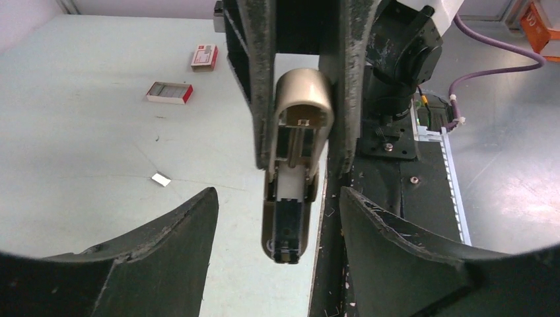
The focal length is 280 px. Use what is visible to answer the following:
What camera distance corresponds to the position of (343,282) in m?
0.29

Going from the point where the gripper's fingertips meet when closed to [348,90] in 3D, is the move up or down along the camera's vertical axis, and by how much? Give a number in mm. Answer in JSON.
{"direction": "up", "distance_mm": 41}

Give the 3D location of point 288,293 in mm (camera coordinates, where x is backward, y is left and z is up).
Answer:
(-283, -8, -134)

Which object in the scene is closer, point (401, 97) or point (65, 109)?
point (401, 97)

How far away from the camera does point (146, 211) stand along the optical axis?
348mm

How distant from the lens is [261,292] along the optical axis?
28.4 centimetres

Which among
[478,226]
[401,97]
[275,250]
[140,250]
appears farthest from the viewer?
[401,97]

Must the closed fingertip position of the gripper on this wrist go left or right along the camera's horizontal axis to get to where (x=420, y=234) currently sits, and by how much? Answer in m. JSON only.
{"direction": "right", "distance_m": 0.043}

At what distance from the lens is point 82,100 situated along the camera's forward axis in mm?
488

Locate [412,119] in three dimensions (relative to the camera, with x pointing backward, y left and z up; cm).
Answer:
(-41.8, -19.4, 5.9)

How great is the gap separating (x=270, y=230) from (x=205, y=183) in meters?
0.24

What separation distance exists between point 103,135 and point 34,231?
157mm

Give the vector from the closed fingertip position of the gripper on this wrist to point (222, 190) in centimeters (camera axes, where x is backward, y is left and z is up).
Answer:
(-21.2, 7.3, -2.2)

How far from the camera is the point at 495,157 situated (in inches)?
14.69

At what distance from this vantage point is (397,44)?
0.31 m

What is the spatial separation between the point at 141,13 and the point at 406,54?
661 mm

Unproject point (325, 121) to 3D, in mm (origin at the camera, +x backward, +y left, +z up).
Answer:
(-102, -16, 14)

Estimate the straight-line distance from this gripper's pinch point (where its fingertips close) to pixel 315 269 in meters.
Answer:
0.18

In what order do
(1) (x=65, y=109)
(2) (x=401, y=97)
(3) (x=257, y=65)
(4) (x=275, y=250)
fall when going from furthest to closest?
1. (1) (x=65, y=109)
2. (2) (x=401, y=97)
3. (4) (x=275, y=250)
4. (3) (x=257, y=65)

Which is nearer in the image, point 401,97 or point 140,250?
point 140,250

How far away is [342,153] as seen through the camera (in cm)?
9.7

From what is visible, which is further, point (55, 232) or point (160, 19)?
point (160, 19)

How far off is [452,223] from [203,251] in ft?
0.98

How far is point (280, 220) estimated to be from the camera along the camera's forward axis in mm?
143

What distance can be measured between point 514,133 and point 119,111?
1.972 ft

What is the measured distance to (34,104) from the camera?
0.49 m
